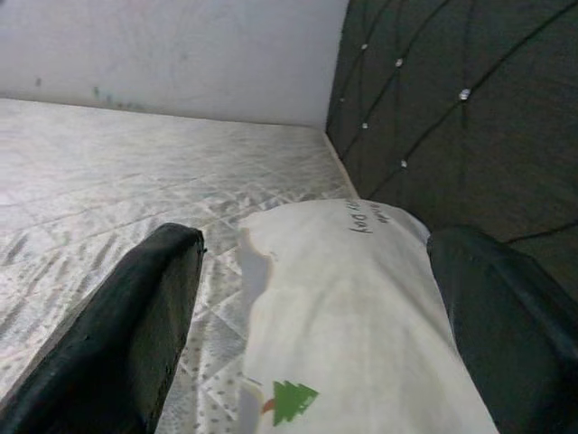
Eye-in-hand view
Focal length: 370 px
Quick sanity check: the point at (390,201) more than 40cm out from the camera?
Yep
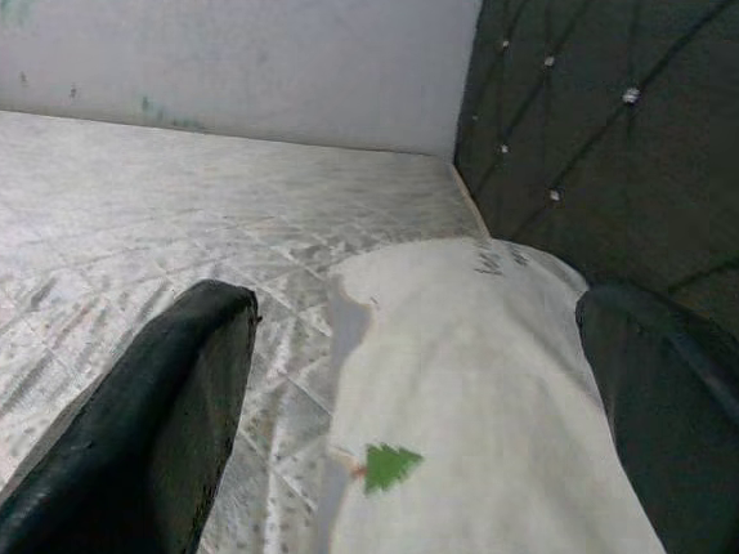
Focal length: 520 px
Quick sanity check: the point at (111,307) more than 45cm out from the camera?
Yep
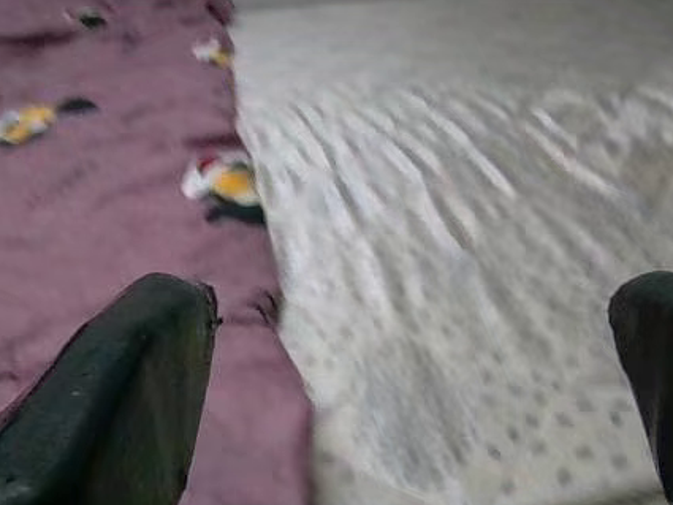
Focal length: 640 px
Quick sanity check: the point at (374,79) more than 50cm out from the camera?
Yep
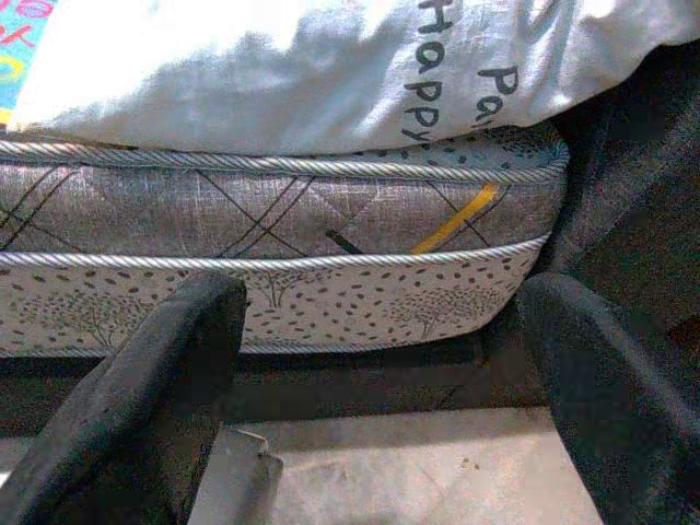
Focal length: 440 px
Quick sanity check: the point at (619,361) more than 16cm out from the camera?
Nope
